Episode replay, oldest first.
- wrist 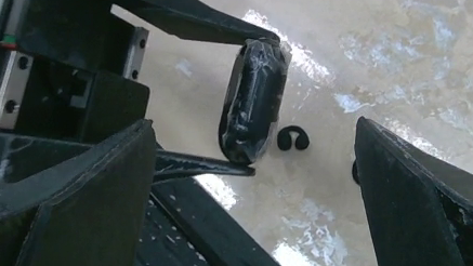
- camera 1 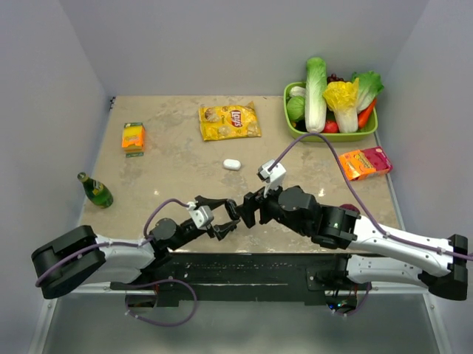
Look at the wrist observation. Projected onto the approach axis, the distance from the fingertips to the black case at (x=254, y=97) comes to 1.8 in.
